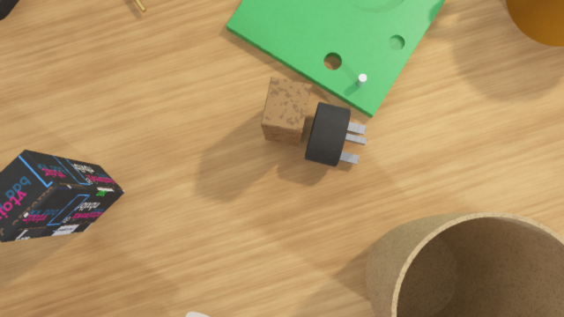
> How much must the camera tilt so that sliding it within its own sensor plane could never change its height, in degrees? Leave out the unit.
6
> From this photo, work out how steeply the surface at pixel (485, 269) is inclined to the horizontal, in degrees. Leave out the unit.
82
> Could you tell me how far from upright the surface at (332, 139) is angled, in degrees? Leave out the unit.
85
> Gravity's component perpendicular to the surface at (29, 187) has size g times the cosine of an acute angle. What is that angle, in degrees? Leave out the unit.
0
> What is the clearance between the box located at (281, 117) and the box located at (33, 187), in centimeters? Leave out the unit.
11
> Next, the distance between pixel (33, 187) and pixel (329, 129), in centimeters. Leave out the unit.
18
